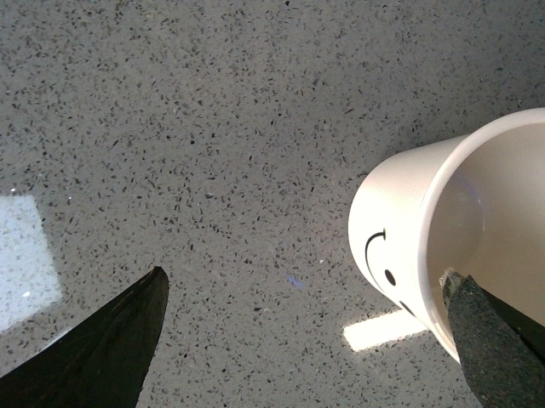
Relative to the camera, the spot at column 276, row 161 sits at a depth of 18.7 cm.
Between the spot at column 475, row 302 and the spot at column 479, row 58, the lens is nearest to the spot at column 475, row 302.
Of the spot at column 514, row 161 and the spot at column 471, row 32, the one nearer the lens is the spot at column 514, row 161.
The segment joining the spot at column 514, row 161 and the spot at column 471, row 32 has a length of 9.2 cm.
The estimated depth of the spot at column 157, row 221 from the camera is 18.2 cm.
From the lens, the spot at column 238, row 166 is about 18.5 cm away.
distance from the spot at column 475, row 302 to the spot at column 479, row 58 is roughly 17.2 cm
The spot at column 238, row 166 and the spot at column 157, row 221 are 5.3 cm apart.
